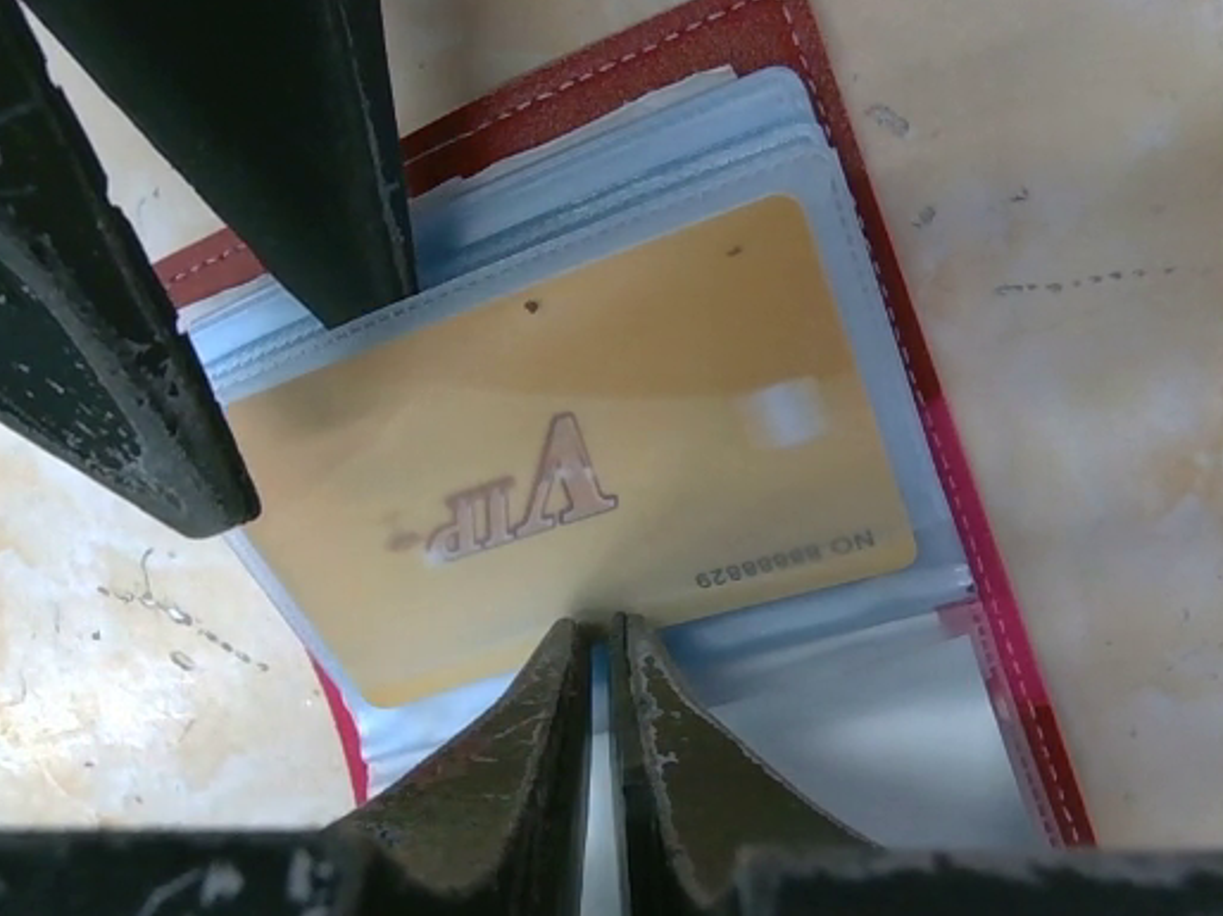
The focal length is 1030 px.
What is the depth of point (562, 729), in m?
0.098
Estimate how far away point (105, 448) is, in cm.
10.3
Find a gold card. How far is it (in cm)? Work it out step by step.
Position in the image: (603, 450)
Edges: (276, 573), (857, 374)
Size in the image = √((857 − 276)² + (573 − 374)²) = 614 px
Physical size ≈ 8.4 cm
Depth = focal length × physical size / size in the image = 1030 × 8.4 / 614 = 14.1 cm
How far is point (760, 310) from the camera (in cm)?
12.2
